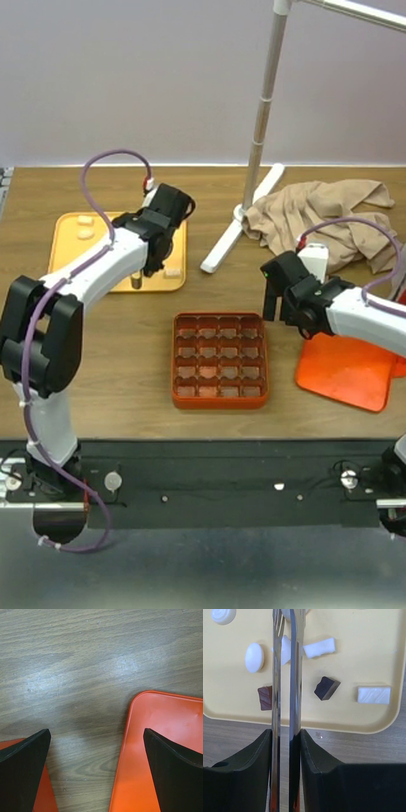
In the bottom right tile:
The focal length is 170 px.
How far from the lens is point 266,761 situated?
0.102m

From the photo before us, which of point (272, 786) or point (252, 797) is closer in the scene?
point (252, 797)

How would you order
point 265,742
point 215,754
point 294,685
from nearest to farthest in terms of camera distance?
point 265,742, point 294,685, point 215,754

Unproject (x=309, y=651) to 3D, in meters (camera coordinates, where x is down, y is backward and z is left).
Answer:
(-0.069, -0.196, -0.006)

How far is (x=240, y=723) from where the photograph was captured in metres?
0.275

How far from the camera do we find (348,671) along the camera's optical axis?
20.6 cm

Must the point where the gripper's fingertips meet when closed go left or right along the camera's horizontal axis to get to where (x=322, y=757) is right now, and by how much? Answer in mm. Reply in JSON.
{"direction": "right", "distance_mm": 26}

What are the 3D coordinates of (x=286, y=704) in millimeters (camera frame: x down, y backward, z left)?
(-8, -240, 27)

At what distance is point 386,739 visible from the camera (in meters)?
0.213

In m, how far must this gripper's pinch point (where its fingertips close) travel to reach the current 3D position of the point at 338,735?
0.104

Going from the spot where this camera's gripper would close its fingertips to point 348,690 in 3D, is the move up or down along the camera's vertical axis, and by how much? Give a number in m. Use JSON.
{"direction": "up", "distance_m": 0.046}

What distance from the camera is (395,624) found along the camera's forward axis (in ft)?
0.599

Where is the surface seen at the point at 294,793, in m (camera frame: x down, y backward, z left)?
(0.060, -0.117, 0.007)

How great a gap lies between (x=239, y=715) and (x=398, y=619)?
24.8cm

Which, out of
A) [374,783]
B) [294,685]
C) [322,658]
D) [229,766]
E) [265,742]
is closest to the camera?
[374,783]

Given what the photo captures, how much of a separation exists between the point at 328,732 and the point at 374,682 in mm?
86

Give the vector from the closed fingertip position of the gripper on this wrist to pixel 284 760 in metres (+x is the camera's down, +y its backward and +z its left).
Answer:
(0.060, -0.116, 0.015)

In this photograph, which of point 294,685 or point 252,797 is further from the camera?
point 294,685

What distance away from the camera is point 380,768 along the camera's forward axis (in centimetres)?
3.4

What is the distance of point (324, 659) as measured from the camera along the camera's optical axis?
0.694 feet

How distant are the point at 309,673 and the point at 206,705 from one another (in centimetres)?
19.5

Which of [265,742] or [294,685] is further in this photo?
[294,685]

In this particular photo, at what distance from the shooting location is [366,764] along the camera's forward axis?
0.035m

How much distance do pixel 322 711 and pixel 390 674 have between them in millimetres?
91

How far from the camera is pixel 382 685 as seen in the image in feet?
0.649

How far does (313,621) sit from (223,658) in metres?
0.151

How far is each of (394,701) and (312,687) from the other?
0.098 meters
